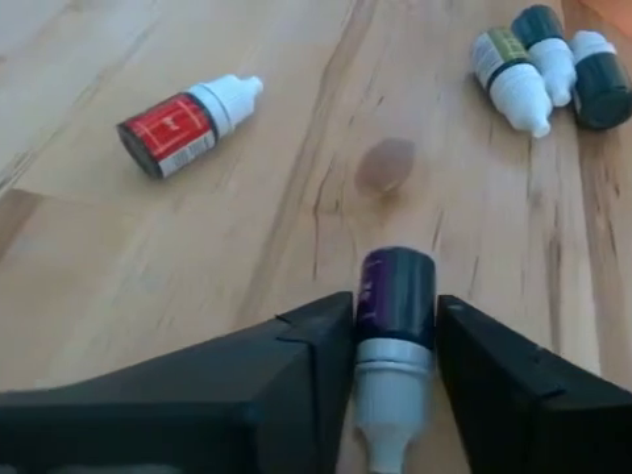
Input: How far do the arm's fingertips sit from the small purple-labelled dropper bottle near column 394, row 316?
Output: Looks like 1.6 cm.
